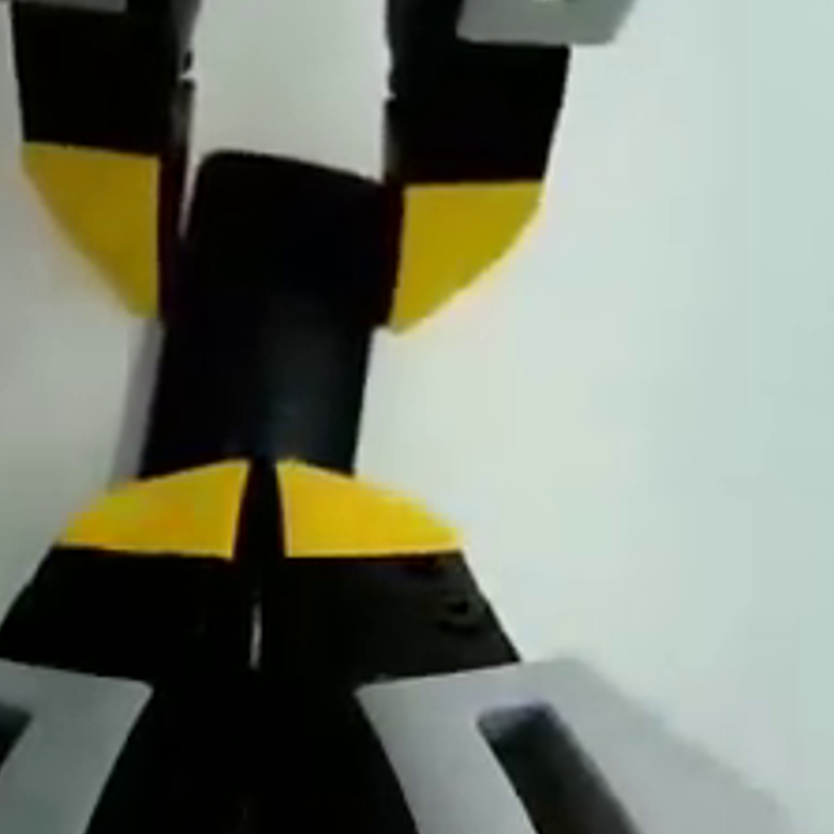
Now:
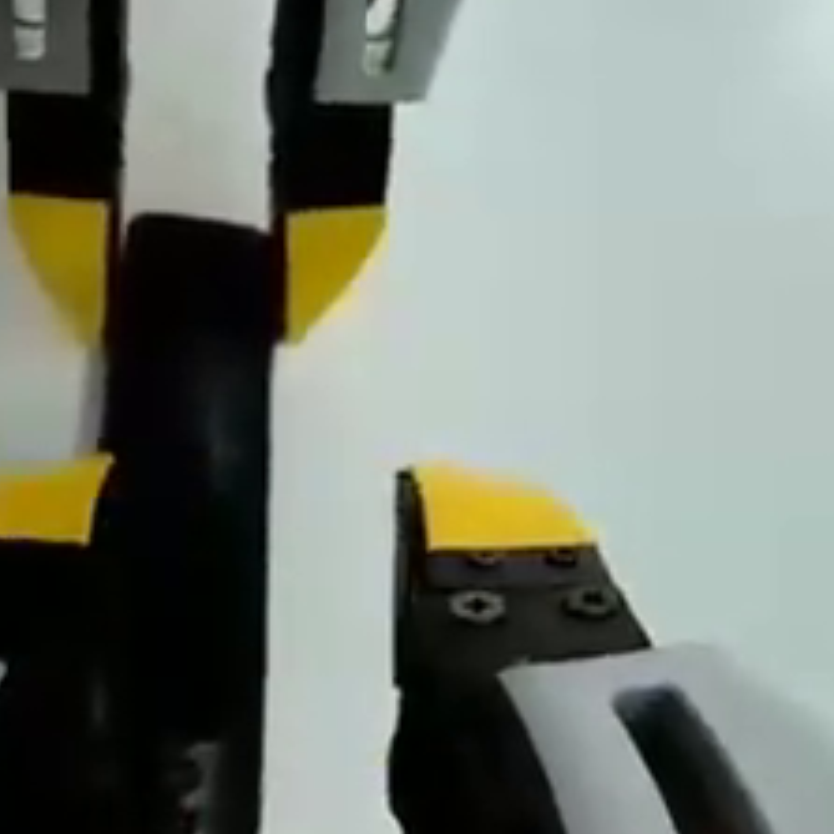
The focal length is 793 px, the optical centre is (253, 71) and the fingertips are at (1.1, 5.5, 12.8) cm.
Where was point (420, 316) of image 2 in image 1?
[553, 316]
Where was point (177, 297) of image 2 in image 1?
[252, 254]
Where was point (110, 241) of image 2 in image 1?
[167, 200]
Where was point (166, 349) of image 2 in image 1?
[237, 310]
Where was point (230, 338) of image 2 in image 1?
[316, 302]
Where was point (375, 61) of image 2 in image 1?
out of view
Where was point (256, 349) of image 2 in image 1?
[349, 325]
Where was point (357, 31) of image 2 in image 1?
out of view
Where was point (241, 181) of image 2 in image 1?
[343, 123]
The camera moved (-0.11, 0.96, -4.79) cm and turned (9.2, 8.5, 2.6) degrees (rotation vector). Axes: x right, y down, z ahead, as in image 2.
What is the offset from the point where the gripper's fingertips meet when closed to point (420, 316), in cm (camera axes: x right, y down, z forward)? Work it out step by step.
In image 1: (553, 316)
Lens distortion: large, but it has little effect on this depth
Without the rotation = (553, 316) rotated by (-9.2, -8.5, -2.6) degrees = (453, 437)
Disparity in y = 437 - 316 = 121 px
Pixels from centre = 437 - 71 = 366 px
Depth = (focal length * move down - pixels from centre * move ahead) / disparity = (793 * 0.96 - 366 * (-4.79)) / 121 = (761.28 - (-1753.14)) / 121 = 2514.42 / 121 = 20.8 cm
Right of the camera: about 4.6 cm
Down from the camera: about 6.7 cm
From the fingertips = (right, down, depth) - fingertips = (4.6, 6.7, 20.8) - (1.1, 5.5, 12.8) = (3.5, 1.2, 8.0) cm
Between the fingers? no
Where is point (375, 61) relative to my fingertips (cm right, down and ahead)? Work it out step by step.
In image 1: out of view, so can't triangulate
Depth: about 14.7 cm
Right of the camera = (x - centre x) * depth / focal length = (375 - 253) * 14.7 / 793 = 2.3 cm
Down from the camera = (y - centre y) * depth / focal length = (61 - 71) * 14.7 / 793 = -0.2 cm
From the fingertips = (right, down, depth) - fingertips = (2.3, -0.2, 14.7) - (1.1, 5.5, 12.8) = (1.2, -5.7, 1.9) cm
Between the fingers? no
